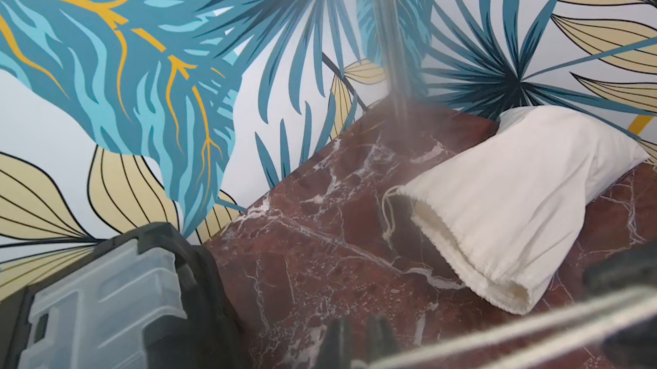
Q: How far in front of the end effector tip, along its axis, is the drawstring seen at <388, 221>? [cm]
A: Close to 32 cm.
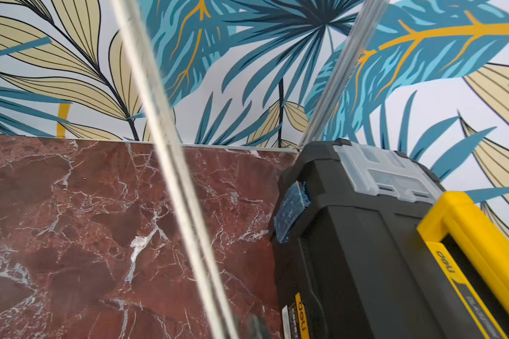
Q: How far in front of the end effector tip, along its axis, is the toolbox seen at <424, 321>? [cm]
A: Close to 6 cm.
